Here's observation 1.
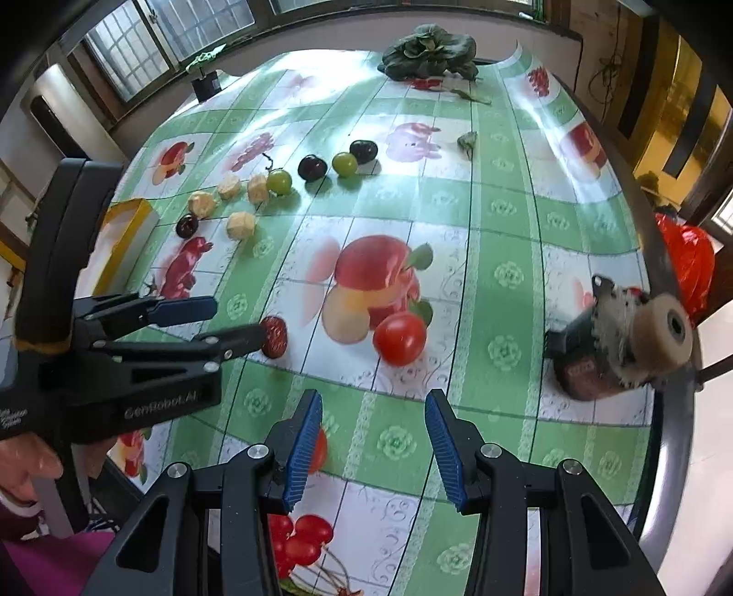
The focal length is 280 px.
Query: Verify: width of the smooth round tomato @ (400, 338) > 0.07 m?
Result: No
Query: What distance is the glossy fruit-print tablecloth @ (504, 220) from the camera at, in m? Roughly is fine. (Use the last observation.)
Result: 0.20
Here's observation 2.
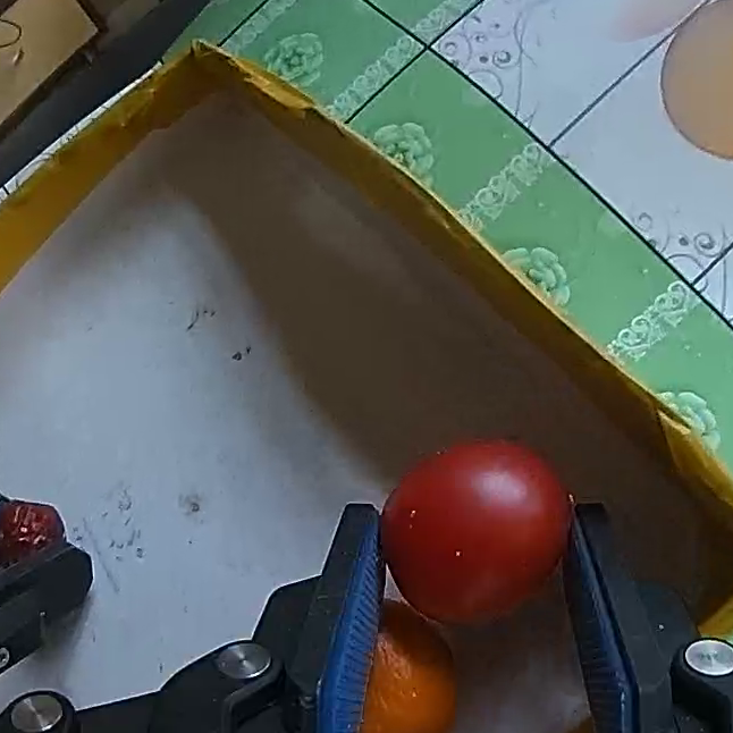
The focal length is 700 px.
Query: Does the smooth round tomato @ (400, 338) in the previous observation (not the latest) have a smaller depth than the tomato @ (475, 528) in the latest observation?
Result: No
